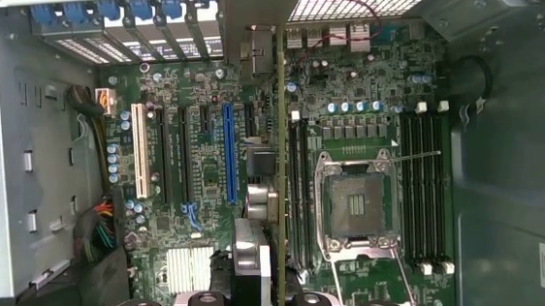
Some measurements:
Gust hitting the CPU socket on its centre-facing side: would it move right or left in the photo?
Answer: Right
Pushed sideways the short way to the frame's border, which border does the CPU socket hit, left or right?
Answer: Right
